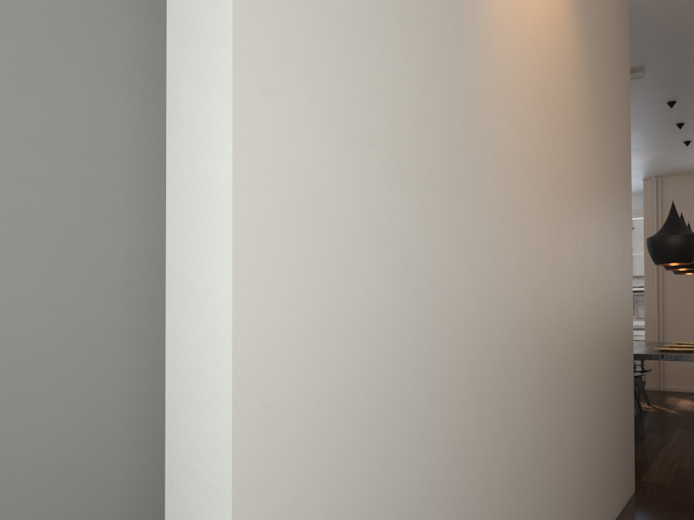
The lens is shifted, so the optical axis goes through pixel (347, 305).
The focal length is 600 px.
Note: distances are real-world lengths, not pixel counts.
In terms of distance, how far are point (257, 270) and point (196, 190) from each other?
140mm

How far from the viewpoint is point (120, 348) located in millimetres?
1801

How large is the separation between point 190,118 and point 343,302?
37 cm

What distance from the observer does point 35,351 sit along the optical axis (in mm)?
1587

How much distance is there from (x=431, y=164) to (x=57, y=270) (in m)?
1.06

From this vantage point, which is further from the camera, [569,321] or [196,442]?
[569,321]

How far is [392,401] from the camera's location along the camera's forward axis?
44.8 inches

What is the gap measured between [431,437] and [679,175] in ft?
25.8

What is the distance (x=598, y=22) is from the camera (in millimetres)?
2690

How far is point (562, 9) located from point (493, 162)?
1.00 metres

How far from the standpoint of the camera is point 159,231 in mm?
1922

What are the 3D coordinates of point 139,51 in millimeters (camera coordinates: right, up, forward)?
(-647, 792, 1867)

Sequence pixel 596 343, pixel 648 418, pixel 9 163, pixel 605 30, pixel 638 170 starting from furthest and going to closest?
pixel 638 170 > pixel 648 418 > pixel 605 30 > pixel 596 343 > pixel 9 163

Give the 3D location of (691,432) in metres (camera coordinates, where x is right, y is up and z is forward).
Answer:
(2.87, -1.07, 4.99)

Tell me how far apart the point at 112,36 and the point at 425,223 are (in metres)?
1.20

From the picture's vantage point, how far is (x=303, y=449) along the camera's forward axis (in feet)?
2.99

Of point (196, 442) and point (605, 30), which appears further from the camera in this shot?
point (605, 30)

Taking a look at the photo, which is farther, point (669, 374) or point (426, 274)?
point (669, 374)

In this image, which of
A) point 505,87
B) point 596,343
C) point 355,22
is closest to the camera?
point 355,22

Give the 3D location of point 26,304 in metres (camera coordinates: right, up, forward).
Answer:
(-0.84, 0.00, 1.57)

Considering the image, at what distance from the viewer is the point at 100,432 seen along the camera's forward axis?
1.74m

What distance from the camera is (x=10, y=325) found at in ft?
5.04

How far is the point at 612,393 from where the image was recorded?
2.85m
